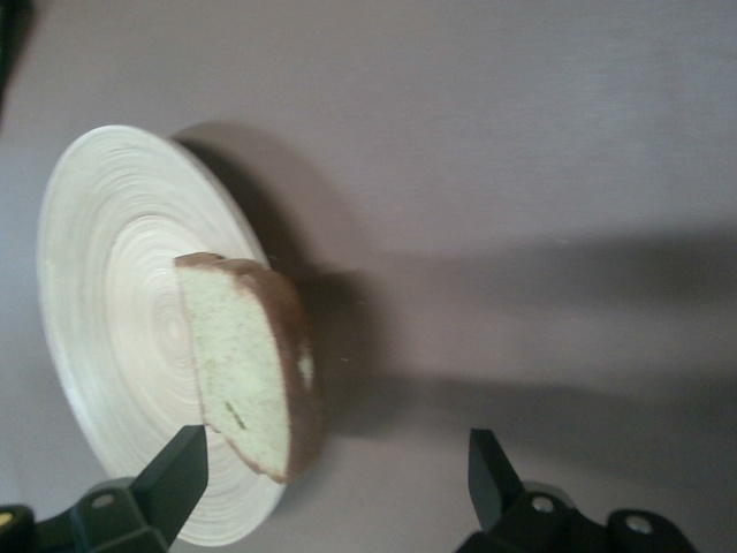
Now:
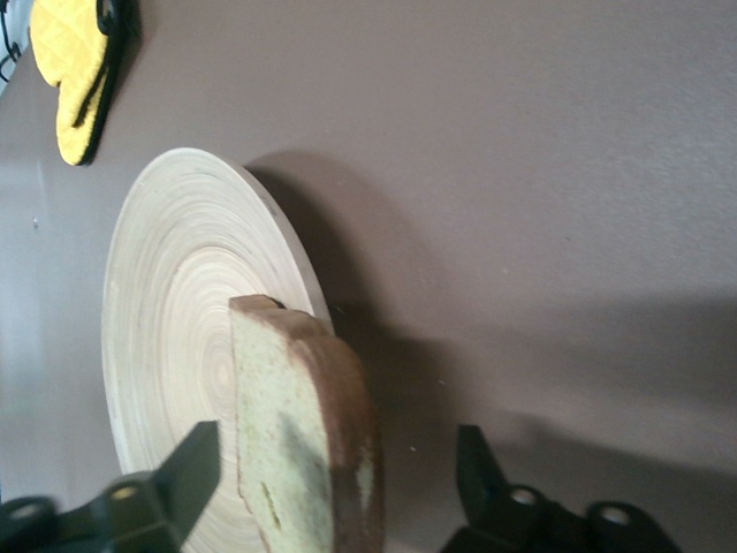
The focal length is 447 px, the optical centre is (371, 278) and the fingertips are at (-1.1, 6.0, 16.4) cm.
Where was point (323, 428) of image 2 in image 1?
[271, 334]
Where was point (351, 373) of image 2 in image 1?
[288, 294]
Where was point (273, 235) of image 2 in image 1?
[208, 197]
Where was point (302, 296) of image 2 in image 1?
[240, 246]
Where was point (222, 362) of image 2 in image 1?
[172, 319]
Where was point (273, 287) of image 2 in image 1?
[212, 243]
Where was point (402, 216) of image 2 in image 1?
[316, 172]
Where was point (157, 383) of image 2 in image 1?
[108, 349]
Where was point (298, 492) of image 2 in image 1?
[257, 392]
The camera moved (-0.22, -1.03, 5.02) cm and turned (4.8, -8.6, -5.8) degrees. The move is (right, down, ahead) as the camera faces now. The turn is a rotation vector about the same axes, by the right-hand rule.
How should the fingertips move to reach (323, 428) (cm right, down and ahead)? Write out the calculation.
In image 1: (271, 334)
Lens distortion: small
Corrected for the turn = (271, 334) rotated by (-4.8, 8.6, 5.8) degrees = (332, 364)
Shift in y = 364 − 428 = -64 px
Pixels from centre = 364 − 278 = 86 px
Depth = (focal length × move down − pixels from centre × move ahead) ÷ shift = (447 × (-1.03) − 86 × 5.02) ÷ (-64) = (-460.41 − 431.72) ÷ (-64) = -892.13 ÷ (-64) = 13.9 cm
Right of the camera = (x − centre x) × depth ÷ focal length = (323 − 371) × 13.9 ÷ 447 = -1.5 cm
Down from the camera = (y − centre y) × depth ÷ focal length = (428 − 278) × 13.9 ÷ 447 = 4.7 cm
Offset = (right, down, depth) − fingertips = (-1.5, 4.7, 13.9) − (-1.1, 6.0, 16.4) = (-0.4, -1.3, -2.5) cm
Would closing now pinch that exact spot? maybe
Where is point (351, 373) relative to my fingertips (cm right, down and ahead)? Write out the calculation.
In image 1: (288, 294)
Lens distortion: small
Corrected for the turn = (288, 294) rotated by (-4.8, 8.6, 5.8) degrees = (353, 326)
Shift in y = 326 − 373 = -47 px
Pixels from centre = 326 − 278 = 48 px
Depth = (focal length × move down − pixels from centre × move ahead) ÷ shift = (447 × (-1.03) − 48 × 5.02) ÷ (-47) = (-460.41 − 240.96) ÷ (-47) = -701.37 ÷ (-47) = 14.9 cm
Right of the camera = (x − centre x) × depth ÷ focal length = (351 − 371) × 14.9 ÷ 447 = -0.7 cm
Down from the camera = (y − centre y) × depth ÷ focal length = (373 − 278) × 14.9 ÷ 447 = 3.2 cm
Offset = (right, down, depth) − fingertips = (-0.7, 3.2, 14.9) − (-1.1, 6.0, 16.4) = (0.4, -2.8, -1.5) cm
Would closing now pinch that exact spot? no
